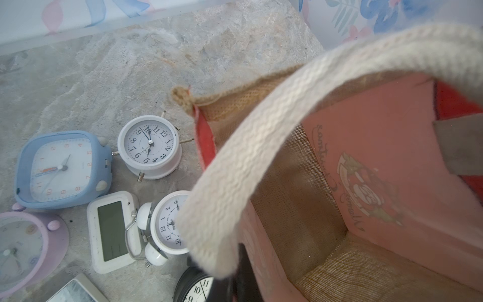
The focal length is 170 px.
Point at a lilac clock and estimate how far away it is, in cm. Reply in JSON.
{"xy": [44, 238], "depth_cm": 19.7}
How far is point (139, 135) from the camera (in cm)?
24.8
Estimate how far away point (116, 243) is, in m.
0.217
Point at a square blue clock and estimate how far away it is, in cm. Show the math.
Location: (63, 172)
Endpoints: (63, 131), (63, 208)
Apparent size = 208 - 131 = 77 px
Real size ~ 9.3 cm
Depth = focal length * real size / apparent size = 170 * 9.3 / 77 = 20.5 cm
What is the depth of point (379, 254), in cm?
22.8
